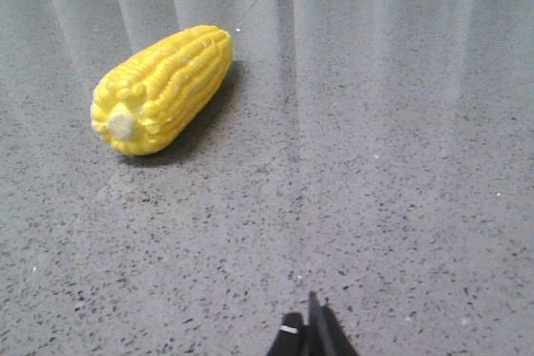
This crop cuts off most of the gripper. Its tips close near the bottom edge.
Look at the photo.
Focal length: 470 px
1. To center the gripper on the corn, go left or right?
left
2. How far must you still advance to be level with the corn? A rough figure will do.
about 161mm
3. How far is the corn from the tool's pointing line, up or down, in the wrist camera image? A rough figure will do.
up by 41mm
